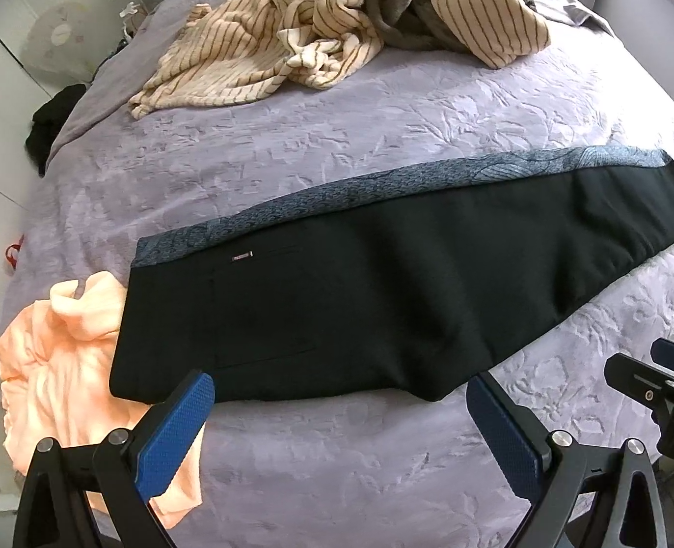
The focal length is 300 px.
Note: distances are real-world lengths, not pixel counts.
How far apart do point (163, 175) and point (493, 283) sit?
42.3 cm

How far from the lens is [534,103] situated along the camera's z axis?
0.300 metres

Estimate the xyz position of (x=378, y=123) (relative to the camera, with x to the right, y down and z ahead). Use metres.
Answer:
(0.049, -0.178, 0.326)

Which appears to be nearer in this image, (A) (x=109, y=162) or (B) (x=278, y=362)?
(B) (x=278, y=362)

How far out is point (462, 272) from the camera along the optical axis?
248mm

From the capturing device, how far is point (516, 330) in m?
0.224

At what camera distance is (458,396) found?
0.223 metres

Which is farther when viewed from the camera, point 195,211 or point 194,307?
point 195,211

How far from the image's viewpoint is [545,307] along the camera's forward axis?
0.738 feet

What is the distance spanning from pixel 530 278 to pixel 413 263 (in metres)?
0.113

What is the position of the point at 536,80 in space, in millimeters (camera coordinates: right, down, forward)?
(305, -302, 321)

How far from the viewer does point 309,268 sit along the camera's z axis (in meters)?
0.267

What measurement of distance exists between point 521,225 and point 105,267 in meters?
0.508

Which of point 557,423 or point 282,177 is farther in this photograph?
point 282,177

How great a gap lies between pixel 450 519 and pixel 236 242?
32.2 cm

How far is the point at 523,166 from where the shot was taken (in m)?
0.275

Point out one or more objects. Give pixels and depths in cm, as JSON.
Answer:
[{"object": "bed", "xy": [385, 112], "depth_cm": 33.1}]

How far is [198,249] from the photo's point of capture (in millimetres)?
287
